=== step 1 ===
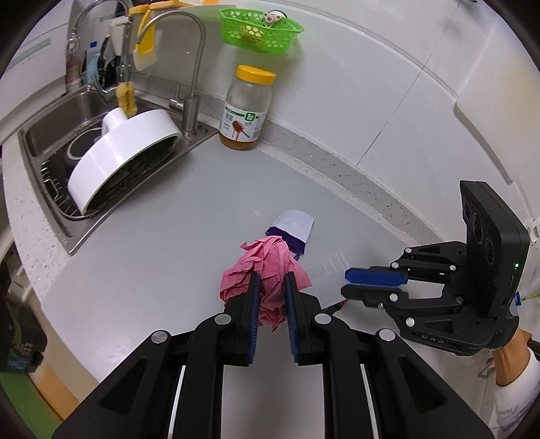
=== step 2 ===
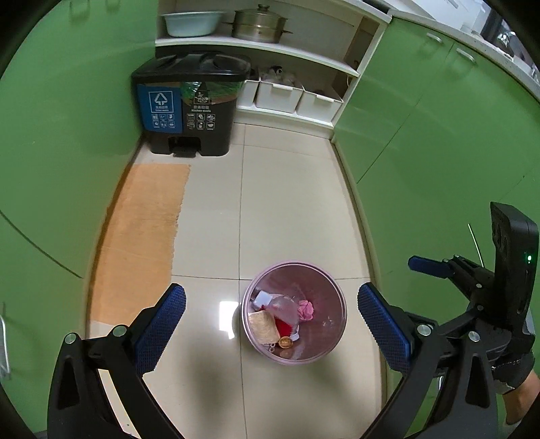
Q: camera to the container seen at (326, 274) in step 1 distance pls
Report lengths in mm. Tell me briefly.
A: 314mm or so.
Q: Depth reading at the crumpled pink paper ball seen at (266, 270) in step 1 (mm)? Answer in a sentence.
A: That's 122mm.
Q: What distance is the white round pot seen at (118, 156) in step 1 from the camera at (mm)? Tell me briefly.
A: Estimated at 194mm.
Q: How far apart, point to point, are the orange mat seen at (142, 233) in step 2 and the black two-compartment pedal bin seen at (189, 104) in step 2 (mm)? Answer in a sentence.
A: It comes to 449mm.
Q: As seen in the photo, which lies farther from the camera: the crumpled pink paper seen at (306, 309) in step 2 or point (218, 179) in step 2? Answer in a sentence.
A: That's point (218, 179) in step 2.
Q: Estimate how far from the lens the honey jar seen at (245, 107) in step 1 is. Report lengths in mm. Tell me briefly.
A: Close to 332mm.
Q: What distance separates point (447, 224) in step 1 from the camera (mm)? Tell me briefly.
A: Roughly 383mm from the viewpoint.
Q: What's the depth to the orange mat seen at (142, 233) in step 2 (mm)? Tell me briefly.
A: Maybe 573mm.
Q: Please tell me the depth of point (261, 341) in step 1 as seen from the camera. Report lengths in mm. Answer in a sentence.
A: It's about 229mm away.
